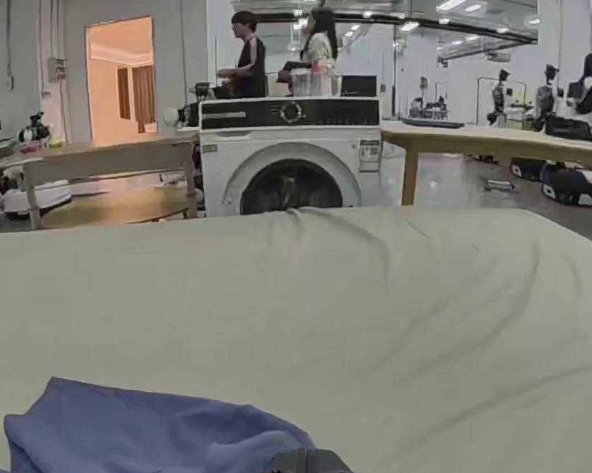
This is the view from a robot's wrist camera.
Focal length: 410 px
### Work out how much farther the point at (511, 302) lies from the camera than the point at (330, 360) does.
9.7 centimetres

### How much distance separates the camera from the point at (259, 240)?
75.0 centimetres

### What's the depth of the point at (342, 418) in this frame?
31.0 centimetres

